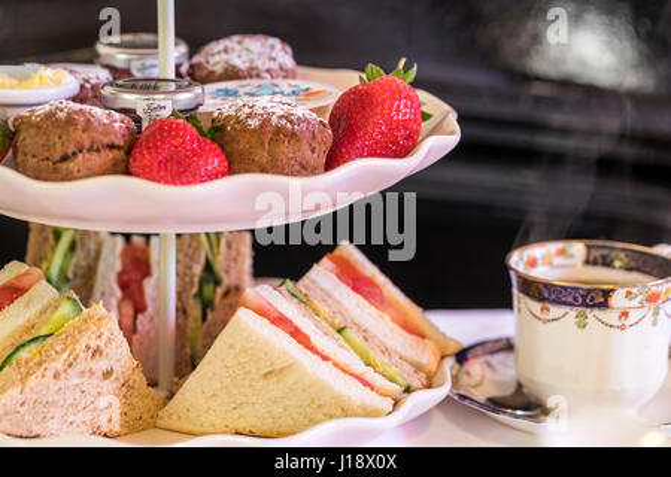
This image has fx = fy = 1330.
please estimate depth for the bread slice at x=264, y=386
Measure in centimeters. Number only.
55.1
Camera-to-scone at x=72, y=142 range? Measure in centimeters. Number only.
50.5
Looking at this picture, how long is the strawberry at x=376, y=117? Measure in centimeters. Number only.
5.8
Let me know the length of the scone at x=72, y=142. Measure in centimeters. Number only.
4.7
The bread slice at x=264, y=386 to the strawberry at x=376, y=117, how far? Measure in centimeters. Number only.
12.4
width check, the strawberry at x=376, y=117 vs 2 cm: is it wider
Yes
